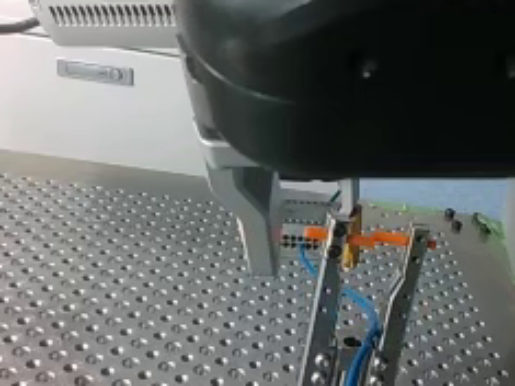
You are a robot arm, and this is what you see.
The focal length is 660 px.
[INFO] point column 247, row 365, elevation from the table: 0 centimeters
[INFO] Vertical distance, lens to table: 24 centimeters
